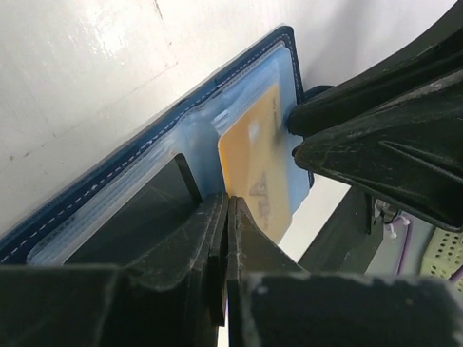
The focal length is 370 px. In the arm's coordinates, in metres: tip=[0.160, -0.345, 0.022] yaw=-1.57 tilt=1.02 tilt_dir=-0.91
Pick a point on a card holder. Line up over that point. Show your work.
Card holder: pixel (188, 131)
Where the gripper would land: (199, 189)
Error right in the image ~ -0.010 m
Error up in the image ~ 0.029 m
Image right, in the arm's axes = (cos(yaw), sin(yaw)) = (cos(-1.57), sin(-1.57)) = (0.001, -1.000)
Image up, in the arm's axes = (-sin(yaw), cos(yaw)) = (1.000, 0.001)
Move = error right * image right + error up * image up = -0.010 * (0.001, -1.000) + 0.029 * (1.000, 0.001) = (0.029, 0.010) m
New position = tip + move = (0.160, -0.345) + (0.029, 0.010) = (0.189, -0.335) m
Length of the move = sqrt(0.029**2 + 0.010**2) = 0.031 m
Lined up before the move (within 0.02 m)? 0.031 >= 0.02, so no
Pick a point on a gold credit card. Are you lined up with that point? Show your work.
Gold credit card: pixel (253, 145)
Where the gripper would land: (199, 189)
Error right in the image ~ 0.025 m
Error up in the image ~ 0.016 m
Image right, in the arm's axes = (cos(yaw), sin(yaw)) = (cos(-1.57), sin(-1.57)) = (0.001, -1.000)
Image up, in the arm's axes = (-sin(yaw), cos(yaw)) = (1.000, 0.001)
Move = error right * image right + error up * image up = 0.025 * (0.001, -1.000) + 0.016 * (1.000, 0.001) = (0.016, -0.025) m
New position = tip + move = (0.160, -0.345) + (0.016, -0.025) = (0.176, -0.370) m
Length of the move = sqrt(0.016**2 + (-0.025)**2) = 0.030 m
Lined up (within 0.02 m)? 0.030 >= 0.02, so no
